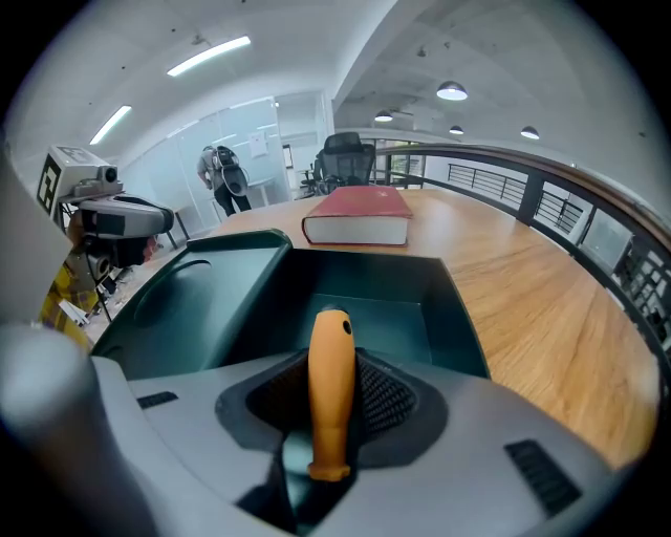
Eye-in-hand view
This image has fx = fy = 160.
Of the spot at pixel [249, 374] and the handle at [332, 389], nearest the camera position is the spot at pixel [249, 374].
From the viewpoint of this photo, the spot at pixel [358, 249] is 24 centimetres away.
The distance from the camera to the spot at pixel [472, 261] is 19 centimetres.
Relative to the camera, the spot at pixel [193, 217] sits at a depth of 284 centimetres.
Of the spot at pixel [310, 140] and the spot at pixel [326, 336], the more distant from the viewpoint is the spot at pixel [310, 140].
The photo places the spot at pixel [209, 294] at a depth of 9 centimetres.
